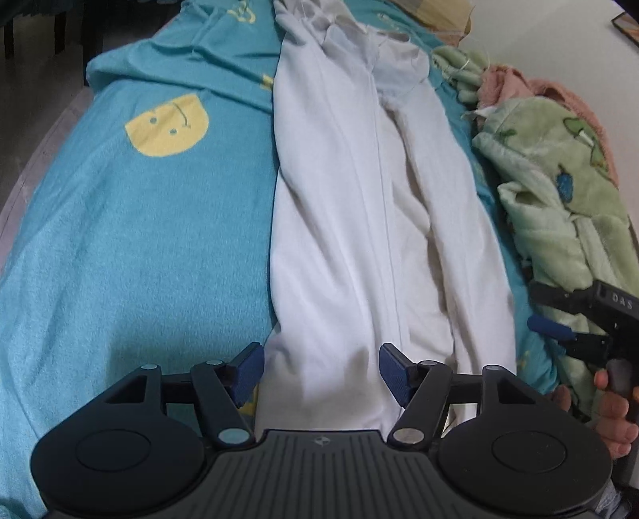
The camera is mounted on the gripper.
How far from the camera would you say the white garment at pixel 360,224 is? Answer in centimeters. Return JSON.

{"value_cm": 20.7}

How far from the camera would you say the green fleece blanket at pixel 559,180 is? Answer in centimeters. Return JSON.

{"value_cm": 36.0}

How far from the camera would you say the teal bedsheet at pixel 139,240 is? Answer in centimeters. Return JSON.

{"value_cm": 14.9}

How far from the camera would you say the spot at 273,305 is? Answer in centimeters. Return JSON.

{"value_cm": 17.6}

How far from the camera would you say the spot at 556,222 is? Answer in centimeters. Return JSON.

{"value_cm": 36.1}

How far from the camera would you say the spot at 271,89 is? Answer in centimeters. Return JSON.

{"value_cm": 24.1}

